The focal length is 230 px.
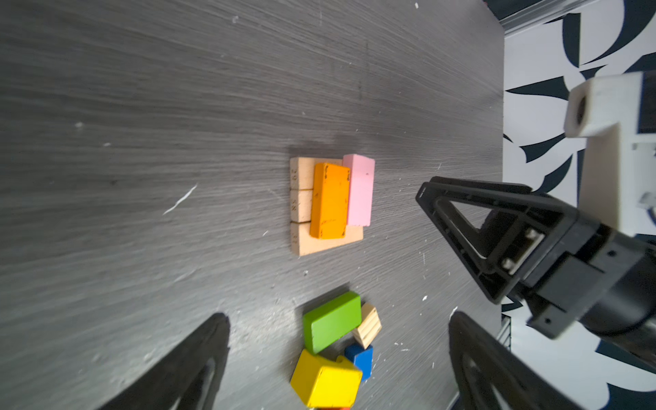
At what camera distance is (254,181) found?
6.90 inches

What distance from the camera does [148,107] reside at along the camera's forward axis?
0.134m

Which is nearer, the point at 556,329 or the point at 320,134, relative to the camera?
the point at 556,329

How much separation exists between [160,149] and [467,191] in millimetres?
201

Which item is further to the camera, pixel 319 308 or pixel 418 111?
pixel 418 111

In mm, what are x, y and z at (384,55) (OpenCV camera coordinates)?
(57, -154, 269)

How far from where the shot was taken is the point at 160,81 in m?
0.137

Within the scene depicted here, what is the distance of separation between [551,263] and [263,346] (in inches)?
7.91

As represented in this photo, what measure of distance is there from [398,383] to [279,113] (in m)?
0.346

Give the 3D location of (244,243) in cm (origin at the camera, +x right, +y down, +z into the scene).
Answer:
(-6.9, 3.3, 17.2)

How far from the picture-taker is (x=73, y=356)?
118mm

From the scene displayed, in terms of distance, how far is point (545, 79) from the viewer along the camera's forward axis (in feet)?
1.771

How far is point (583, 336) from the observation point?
0.532m

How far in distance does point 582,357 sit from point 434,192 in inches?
28.16

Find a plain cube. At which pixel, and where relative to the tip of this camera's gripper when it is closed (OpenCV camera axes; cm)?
(368,325), offset (3.6, 7.7, 14.9)

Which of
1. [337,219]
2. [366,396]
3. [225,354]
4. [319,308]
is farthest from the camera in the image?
[366,396]

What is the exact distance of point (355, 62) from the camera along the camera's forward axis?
239 mm

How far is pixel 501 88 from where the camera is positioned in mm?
549
